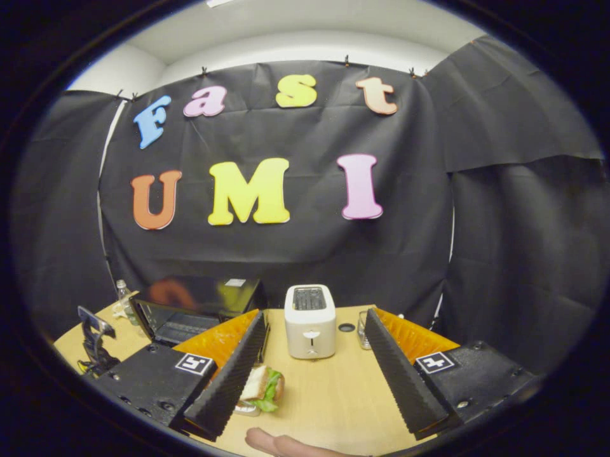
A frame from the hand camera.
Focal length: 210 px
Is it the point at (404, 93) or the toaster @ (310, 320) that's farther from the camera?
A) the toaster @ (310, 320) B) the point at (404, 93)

B) the point at (404, 93)

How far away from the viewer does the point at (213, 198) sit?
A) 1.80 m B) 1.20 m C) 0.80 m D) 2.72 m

C) 0.80 m

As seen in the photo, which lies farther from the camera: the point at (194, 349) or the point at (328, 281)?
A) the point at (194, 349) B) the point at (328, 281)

B) the point at (328, 281)

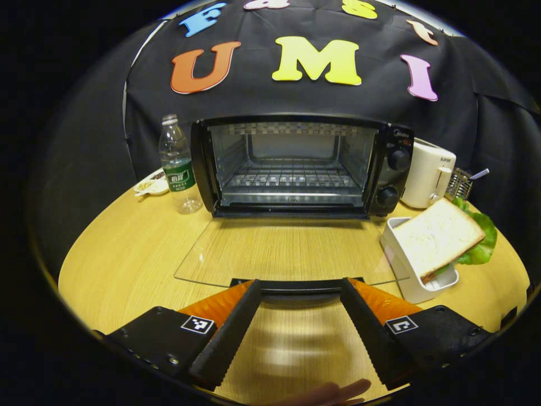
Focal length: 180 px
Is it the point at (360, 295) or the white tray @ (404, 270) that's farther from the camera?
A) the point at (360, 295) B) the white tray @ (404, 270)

B) the white tray @ (404, 270)

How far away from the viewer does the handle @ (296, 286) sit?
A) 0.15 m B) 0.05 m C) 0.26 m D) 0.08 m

A) 0.15 m

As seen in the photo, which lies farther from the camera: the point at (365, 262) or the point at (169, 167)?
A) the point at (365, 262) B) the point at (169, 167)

B) the point at (169, 167)

